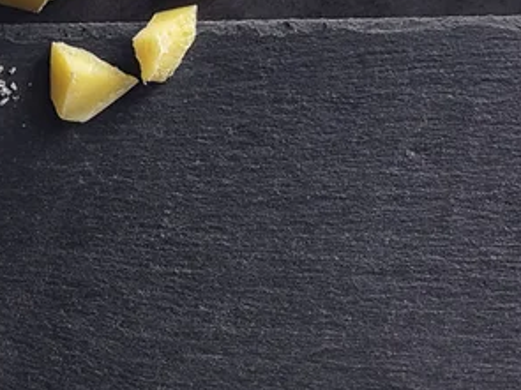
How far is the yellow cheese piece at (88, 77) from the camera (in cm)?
50.8
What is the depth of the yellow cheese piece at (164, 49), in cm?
50.9
